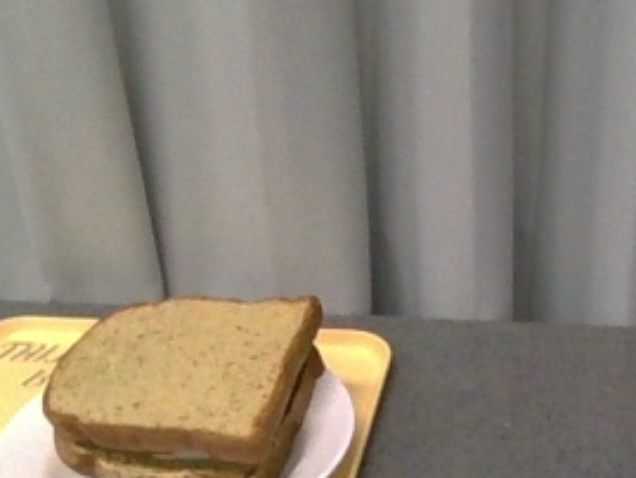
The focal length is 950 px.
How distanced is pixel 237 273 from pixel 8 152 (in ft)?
0.603

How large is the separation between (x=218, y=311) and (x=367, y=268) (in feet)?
0.666

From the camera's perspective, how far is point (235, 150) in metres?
0.696

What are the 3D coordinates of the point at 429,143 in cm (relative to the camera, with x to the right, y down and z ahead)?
(8.0, -6.7, 67.6)

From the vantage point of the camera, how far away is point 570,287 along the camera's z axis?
2.358 ft

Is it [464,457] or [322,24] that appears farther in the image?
[322,24]

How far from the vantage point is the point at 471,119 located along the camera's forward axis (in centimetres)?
65.3

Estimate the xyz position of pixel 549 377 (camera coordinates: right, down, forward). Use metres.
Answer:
(0.159, 0.095, 0.631)

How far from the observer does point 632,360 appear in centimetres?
64.1

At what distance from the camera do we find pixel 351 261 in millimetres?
729

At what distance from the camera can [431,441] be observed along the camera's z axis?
57.7 centimetres

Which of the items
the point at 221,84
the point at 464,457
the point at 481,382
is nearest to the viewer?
the point at 464,457

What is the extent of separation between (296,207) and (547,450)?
26.1cm

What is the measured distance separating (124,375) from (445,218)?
0.273 metres

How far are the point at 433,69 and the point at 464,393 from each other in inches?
8.68

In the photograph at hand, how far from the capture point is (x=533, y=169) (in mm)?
693

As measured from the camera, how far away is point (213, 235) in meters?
0.740

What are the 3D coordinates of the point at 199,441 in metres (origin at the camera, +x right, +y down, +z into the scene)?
(-0.060, 0.104, 0.491)

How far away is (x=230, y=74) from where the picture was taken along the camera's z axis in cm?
66.8

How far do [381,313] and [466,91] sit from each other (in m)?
0.205

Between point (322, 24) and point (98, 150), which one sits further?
point (98, 150)

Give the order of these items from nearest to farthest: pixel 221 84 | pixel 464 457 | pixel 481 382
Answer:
pixel 464 457 < pixel 481 382 < pixel 221 84
